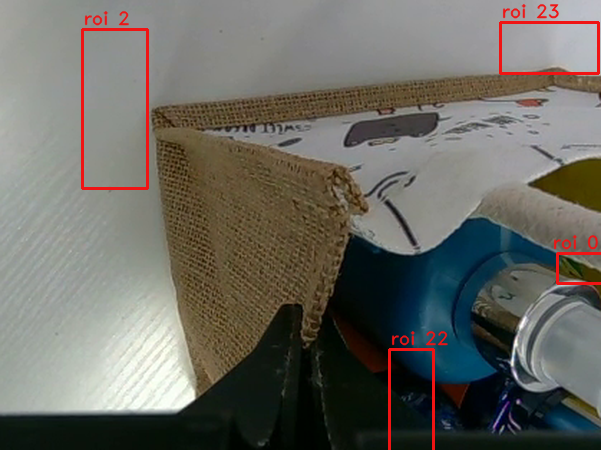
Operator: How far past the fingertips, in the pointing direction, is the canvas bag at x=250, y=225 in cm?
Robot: Approximately 1.8 cm
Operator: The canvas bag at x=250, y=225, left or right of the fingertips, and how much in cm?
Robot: 1.4 cm left
